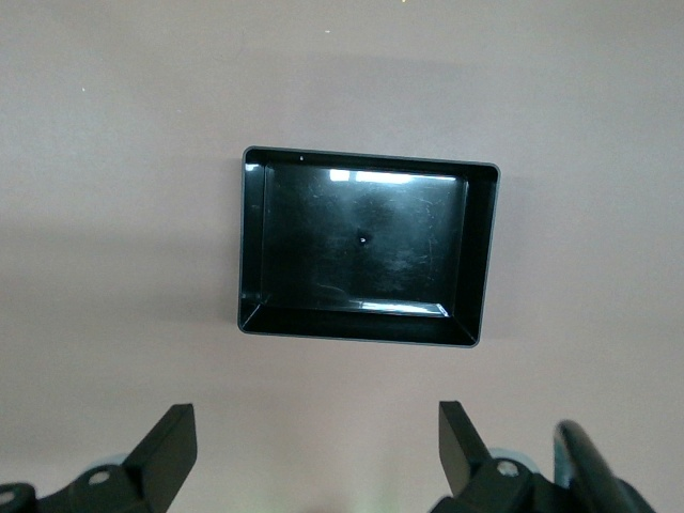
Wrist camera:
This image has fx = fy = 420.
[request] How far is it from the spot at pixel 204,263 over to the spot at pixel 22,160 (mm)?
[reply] Roughly 304 mm
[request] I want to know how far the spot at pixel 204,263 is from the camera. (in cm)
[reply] Roughly 63.3 cm
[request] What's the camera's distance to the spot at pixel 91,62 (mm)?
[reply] Roughly 587 mm
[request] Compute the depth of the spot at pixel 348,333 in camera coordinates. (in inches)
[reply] Roughly 22.5 in
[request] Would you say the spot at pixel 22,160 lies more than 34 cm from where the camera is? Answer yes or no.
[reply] Yes
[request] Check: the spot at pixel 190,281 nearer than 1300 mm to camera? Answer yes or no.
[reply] Yes
